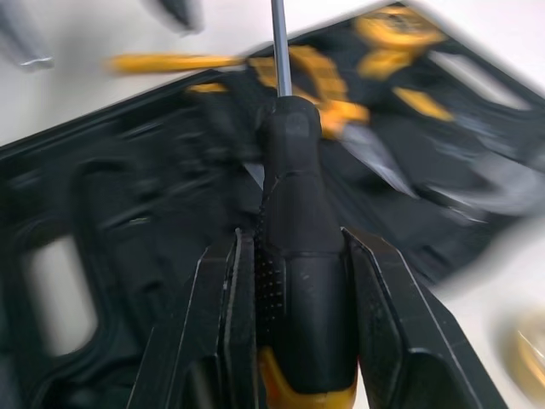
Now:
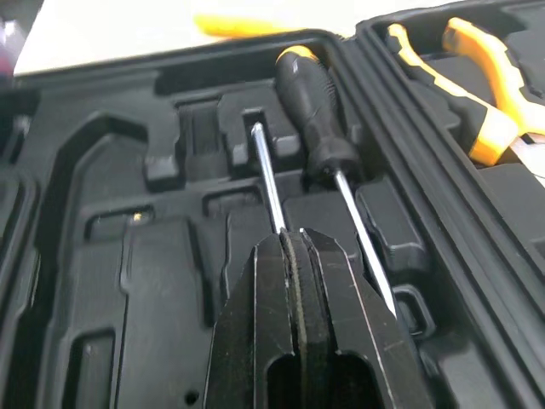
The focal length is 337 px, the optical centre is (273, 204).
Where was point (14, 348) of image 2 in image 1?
[113, 298]
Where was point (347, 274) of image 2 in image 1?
on the gripper
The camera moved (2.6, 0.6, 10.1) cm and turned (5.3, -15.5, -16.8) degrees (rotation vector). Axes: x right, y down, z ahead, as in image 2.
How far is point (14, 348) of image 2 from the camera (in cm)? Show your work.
In image 1: (113, 298)
Lens distortion: small
With the camera's turn undone = (113, 298) rotated by (-5.3, 15.5, 16.8) degrees = (188, 287)
Parallax in x = 188 - 14 = 174 px
Pixels from centre = 188 - 273 = -85 px
Depth = (focal length * move right - pixels from centre * move ahead) / parallax = (337 * 2.6 - (-85) * 10.1) / 174 = (876.2 - (-858.5)) / 174 = 1734.7 / 174 = 10.0 cm
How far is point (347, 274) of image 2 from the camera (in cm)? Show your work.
In image 1: it moves with the camera, so can't triangulate
Depth ~ 7.2 cm
